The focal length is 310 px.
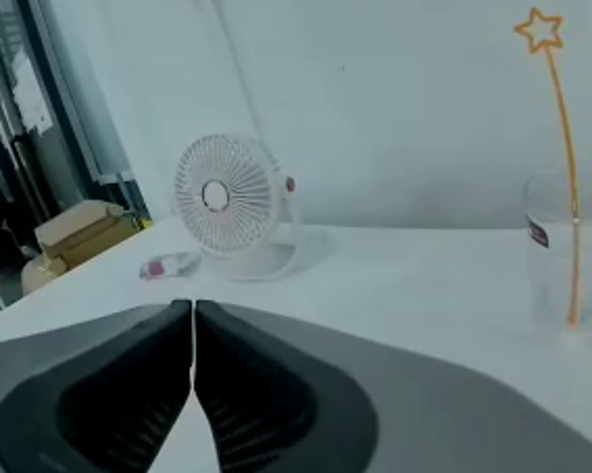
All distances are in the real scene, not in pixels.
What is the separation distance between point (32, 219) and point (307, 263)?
9.667ft

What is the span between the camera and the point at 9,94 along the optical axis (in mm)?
1435

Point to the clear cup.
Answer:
[572,249]

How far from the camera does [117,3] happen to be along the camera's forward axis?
459mm

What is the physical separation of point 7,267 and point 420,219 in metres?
3.586

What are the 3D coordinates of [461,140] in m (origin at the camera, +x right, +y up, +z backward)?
(0.225, 0.114, -0.409)

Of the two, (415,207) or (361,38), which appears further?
(415,207)

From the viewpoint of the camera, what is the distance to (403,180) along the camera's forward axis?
472 millimetres

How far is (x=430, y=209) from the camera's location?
47.9 cm

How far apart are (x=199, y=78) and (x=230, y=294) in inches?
15.27

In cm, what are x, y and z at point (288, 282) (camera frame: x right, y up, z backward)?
(-0.8, -5.5, -39.2)

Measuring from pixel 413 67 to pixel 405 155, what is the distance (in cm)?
12.1

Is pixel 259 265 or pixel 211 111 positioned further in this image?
pixel 211 111

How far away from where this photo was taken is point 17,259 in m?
2.467

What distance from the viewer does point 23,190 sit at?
1.996m

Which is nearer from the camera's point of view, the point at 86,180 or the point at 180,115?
the point at 180,115

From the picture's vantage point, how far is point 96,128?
4.098 ft

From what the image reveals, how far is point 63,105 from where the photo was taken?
121.7 centimetres
